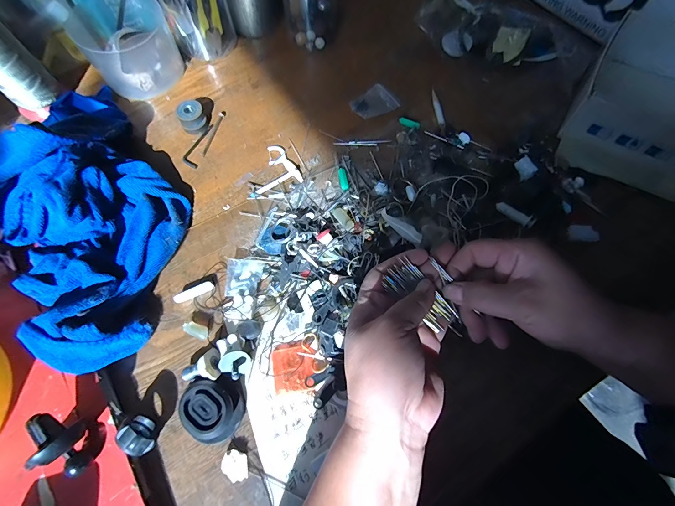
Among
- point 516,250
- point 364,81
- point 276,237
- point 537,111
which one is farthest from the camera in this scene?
point 364,81

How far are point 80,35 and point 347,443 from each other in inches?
19.50

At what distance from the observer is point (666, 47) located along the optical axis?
36.7cm

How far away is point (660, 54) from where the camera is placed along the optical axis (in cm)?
37.4

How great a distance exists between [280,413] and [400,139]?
0.298 m

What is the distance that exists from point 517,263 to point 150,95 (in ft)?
1.416

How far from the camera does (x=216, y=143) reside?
0.366 meters

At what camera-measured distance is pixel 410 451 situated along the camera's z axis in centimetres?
18.4

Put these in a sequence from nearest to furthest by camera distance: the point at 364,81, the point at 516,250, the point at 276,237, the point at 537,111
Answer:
the point at 516,250 < the point at 276,237 < the point at 537,111 < the point at 364,81

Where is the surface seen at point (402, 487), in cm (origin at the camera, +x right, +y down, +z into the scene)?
(3.7, 13.1, 18.1)

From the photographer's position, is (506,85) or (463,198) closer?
(463,198)

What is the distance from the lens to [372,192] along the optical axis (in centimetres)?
33.4

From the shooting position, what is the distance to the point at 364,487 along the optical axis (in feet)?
0.567

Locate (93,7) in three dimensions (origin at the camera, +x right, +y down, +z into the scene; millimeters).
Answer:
(-282, -284, 375)

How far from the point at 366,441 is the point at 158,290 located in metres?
0.232

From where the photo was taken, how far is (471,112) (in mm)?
380

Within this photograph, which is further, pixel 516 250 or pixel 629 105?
pixel 629 105

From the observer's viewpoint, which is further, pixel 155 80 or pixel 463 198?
pixel 155 80

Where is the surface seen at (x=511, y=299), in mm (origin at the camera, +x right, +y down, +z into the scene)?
(114, 30, 213)

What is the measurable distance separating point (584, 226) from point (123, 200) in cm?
44.8

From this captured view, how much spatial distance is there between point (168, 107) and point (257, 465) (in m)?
0.389

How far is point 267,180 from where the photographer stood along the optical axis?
0.348 meters

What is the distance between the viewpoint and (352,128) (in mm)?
372
